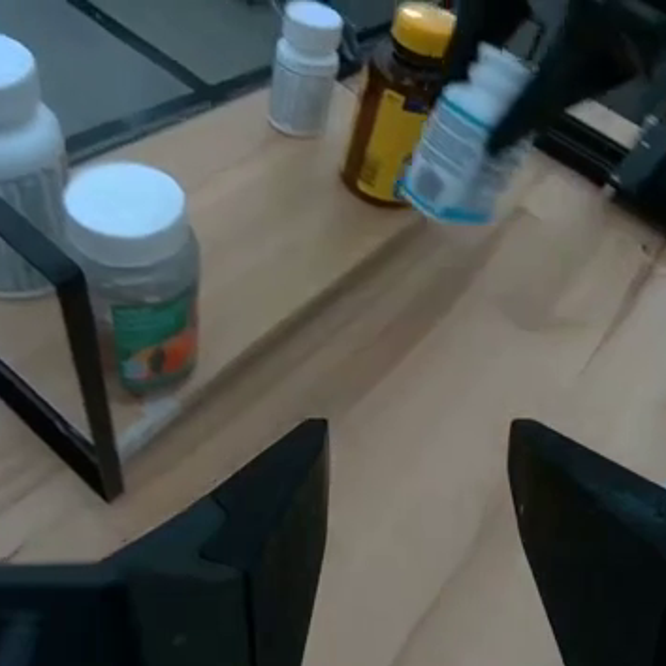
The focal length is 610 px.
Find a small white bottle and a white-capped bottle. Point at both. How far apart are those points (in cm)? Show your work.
Small white bottle: pixel (305, 68), depth ≈ 47.1 cm
White-capped bottle: pixel (465, 138), depth ≈ 30.6 cm
Offset in the image plane ≈ 14.8 cm
Depth offset = 47.1 - 30.6 = 16.5 cm
Straight-line distance = sqrt(offset in the image plane^2 + depth offset^2) = sqrt(14.8^2 + 16.5^2) = 22.2 cm
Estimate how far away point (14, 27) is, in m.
2.269
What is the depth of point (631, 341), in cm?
53.9
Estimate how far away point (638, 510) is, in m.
0.071
